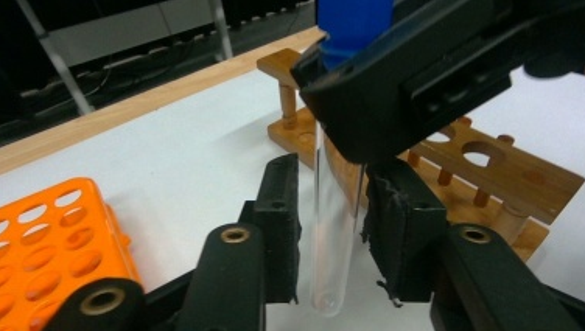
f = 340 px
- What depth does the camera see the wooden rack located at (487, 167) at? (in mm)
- 174 millimeters.
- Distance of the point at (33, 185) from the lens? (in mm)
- 327 millimeters.
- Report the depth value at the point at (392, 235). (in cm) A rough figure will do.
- 8 centimeters.
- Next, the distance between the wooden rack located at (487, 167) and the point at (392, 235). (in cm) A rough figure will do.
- 13 centimeters.
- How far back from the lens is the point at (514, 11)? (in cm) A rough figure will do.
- 6 centimeters.
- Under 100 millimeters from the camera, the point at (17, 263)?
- Nope.
